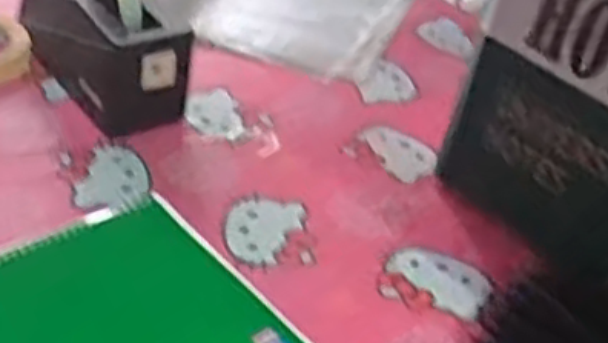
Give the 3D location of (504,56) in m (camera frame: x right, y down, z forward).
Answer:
(0.149, -0.086, 0.757)

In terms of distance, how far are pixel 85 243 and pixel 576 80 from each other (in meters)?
0.36

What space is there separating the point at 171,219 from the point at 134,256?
0.193ft

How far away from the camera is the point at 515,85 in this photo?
2.493 ft

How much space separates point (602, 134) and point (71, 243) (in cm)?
38.1

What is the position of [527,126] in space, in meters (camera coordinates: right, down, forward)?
(0.169, -0.033, 0.764)

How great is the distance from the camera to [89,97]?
83.0 centimetres

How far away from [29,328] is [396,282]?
0.29 metres

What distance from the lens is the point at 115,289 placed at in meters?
0.60

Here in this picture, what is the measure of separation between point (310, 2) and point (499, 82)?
0.39m

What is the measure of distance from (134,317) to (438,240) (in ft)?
0.95

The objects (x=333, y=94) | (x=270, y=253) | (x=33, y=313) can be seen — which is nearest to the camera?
(x=33, y=313)

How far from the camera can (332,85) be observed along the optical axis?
0.96 m

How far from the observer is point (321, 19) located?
1.07 metres

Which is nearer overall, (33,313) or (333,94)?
(33,313)

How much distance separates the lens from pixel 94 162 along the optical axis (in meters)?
0.79

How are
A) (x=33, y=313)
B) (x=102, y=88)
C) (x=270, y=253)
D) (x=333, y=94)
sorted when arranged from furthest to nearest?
(x=333, y=94), (x=102, y=88), (x=270, y=253), (x=33, y=313)

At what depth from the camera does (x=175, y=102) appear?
83.7cm

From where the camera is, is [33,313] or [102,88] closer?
[33,313]

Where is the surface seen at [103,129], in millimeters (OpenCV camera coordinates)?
(-174, -36, 831)

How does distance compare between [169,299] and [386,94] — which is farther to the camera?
[386,94]

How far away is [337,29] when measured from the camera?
3.451 feet

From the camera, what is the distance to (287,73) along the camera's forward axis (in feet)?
3.10
